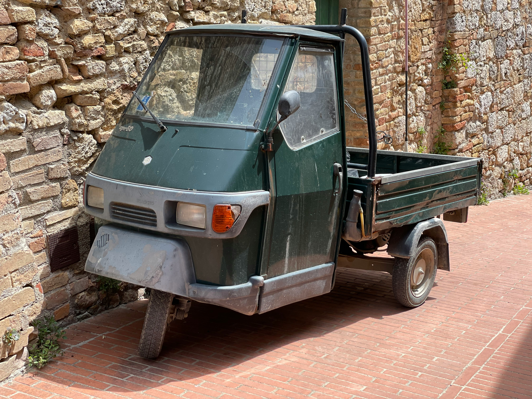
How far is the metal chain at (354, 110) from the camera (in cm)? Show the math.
Edges: (343, 101), (367, 122)
True size ≈ 27.1 cm
Apparent size = √((367 - 343)² + (122 - 101)²) = 32 px
Focal length ≈ 610 px
Distance from the camera = focal length × true size / apparent size = 610 × 27.1 / 32 = 516.6 cm
